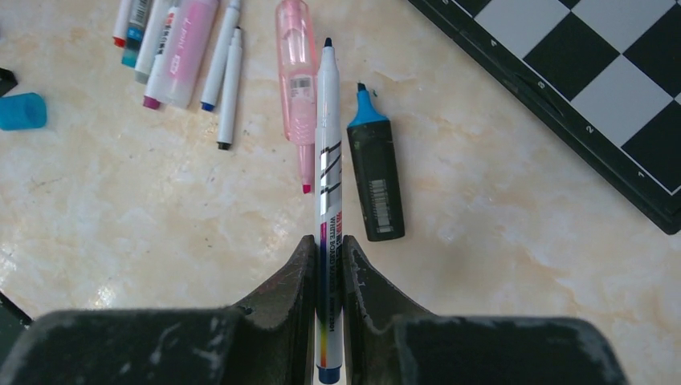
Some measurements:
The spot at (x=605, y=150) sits 0.187 m from the camera.
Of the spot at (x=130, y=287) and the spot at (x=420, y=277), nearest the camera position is the spot at (x=420, y=277).
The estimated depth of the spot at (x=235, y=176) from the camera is 0.244 m.
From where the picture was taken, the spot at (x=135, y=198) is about 0.257 m away.
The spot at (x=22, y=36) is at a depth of 0.272 m.
